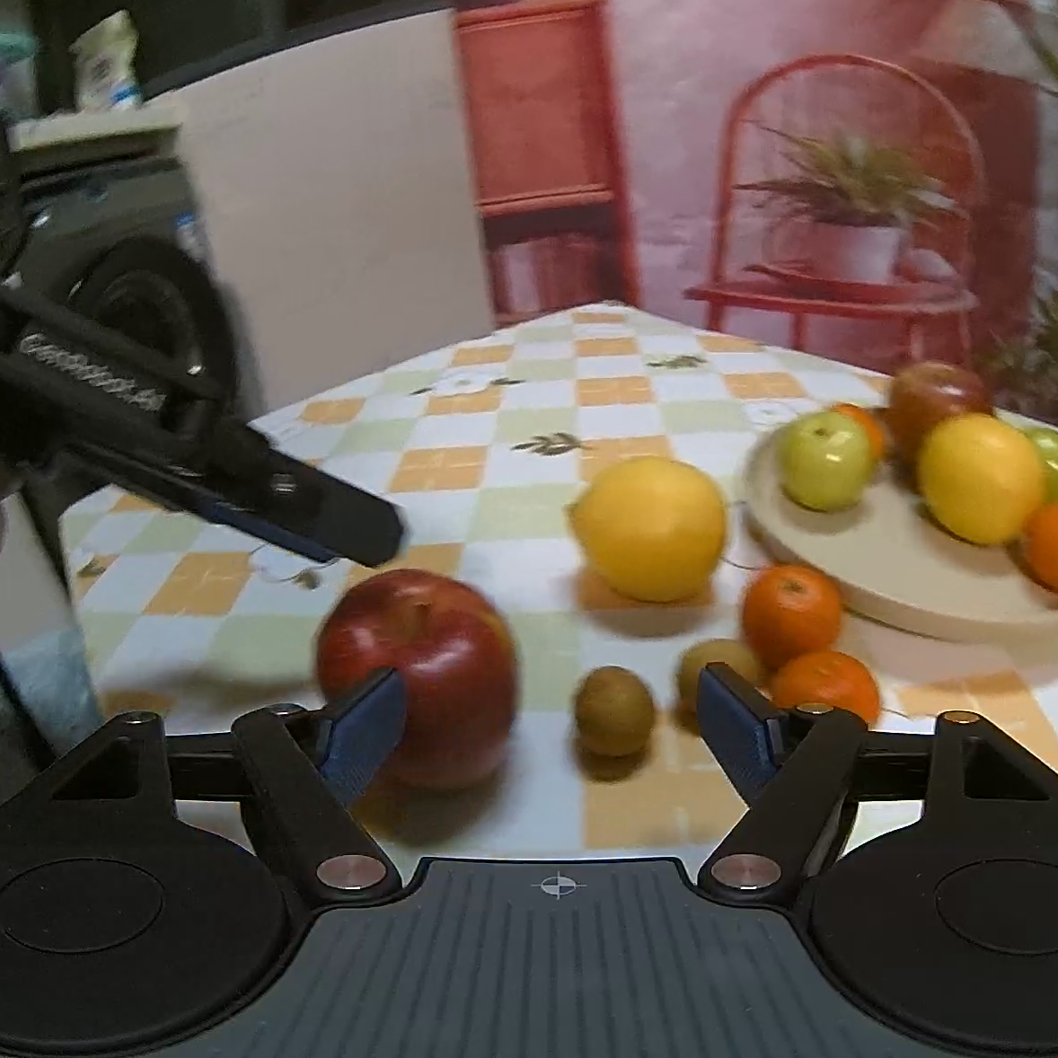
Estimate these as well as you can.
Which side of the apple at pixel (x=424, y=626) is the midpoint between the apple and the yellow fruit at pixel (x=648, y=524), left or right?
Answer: Right
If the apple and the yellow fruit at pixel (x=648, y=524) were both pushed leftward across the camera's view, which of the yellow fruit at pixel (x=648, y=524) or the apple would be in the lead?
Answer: The apple
